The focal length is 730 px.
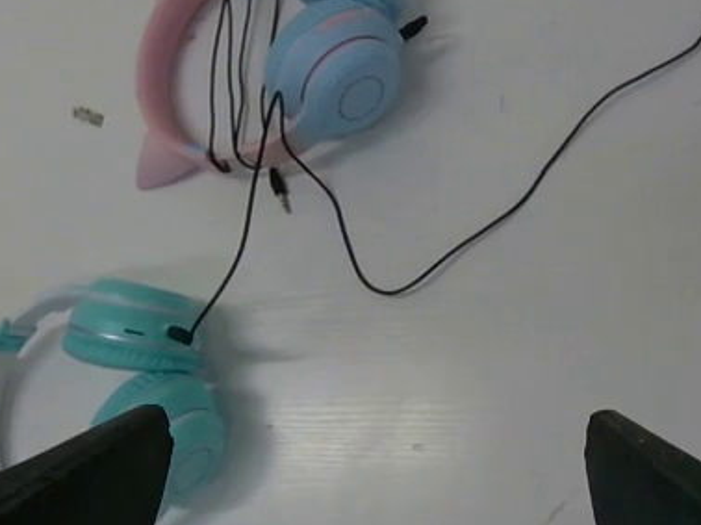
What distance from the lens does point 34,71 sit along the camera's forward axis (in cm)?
61.7

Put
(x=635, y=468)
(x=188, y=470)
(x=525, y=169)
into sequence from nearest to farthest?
1. (x=635, y=468)
2. (x=188, y=470)
3. (x=525, y=169)

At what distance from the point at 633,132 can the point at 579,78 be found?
0.168ft

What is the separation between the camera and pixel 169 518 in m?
0.469

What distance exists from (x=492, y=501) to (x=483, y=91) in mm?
265

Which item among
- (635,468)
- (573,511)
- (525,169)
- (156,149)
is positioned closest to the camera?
(635,468)

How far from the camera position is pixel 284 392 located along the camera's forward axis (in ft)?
1.552

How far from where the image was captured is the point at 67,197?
57.1cm

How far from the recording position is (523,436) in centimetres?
41.8

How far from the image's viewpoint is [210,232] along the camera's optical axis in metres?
0.524

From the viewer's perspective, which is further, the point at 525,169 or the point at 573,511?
the point at 525,169

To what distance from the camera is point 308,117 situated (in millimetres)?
464

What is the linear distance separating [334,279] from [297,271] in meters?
0.027

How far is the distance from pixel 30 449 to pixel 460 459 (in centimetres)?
30.8

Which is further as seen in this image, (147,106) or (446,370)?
(147,106)

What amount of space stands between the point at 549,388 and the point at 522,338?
0.035 meters

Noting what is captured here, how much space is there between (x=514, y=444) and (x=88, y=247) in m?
0.340

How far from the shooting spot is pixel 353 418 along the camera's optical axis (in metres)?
0.454

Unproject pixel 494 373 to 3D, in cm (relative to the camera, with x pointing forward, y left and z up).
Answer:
(43.4, -8.7, -6.8)

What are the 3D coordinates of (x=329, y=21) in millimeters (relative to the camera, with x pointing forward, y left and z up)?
(451, 12, 143)

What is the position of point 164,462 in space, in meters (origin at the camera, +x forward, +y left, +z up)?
(0.149, 0.038, -0.041)

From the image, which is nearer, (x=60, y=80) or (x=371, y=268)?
(x=371, y=268)

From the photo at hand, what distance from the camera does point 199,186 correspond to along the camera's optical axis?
1.763ft
